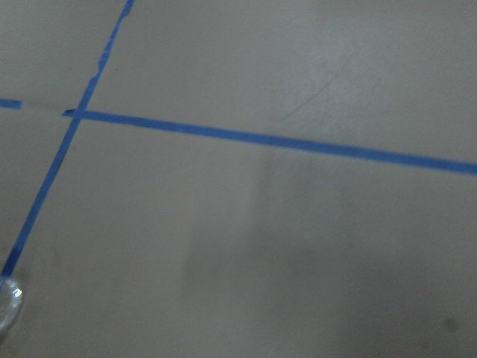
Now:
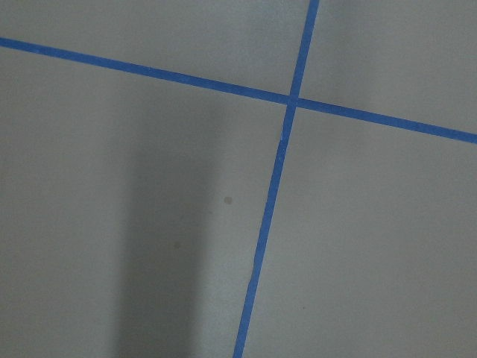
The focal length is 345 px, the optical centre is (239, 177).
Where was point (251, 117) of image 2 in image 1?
[461, 199]
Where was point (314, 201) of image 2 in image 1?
out of view
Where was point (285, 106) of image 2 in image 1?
out of view
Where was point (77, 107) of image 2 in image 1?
[223, 191]
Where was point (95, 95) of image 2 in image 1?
[247, 178]
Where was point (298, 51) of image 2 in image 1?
out of view
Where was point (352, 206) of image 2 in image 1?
out of view
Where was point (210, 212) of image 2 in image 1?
[426, 343]
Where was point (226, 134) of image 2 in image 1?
[430, 223]
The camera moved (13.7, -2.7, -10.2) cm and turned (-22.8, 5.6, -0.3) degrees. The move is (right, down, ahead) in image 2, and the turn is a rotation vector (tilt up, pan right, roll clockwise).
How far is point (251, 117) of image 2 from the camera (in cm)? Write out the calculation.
Match in image 1: (461, 199)
Lens distortion: small
Corrected for the turn = (461, 199) rotated by (22.8, -5.6, 0.3) degrees = (426, 61)
Shift in x = 426 - 251 = 175 px
Pixels from centre = 426 - 239 = 187 px
Depth = (focal length * move right - pixels from centre * move ahead) / shift = (345 * 13.7 - 187 * (-10.2)) / 175 = (4726.5 - (-1907.4)) / 175 = 6633.9 / 175 = 37.9 cm
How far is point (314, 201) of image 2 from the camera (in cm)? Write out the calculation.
Match in image 1: out of view, so can't triangulate
Depth by eye: about 37.8 cm
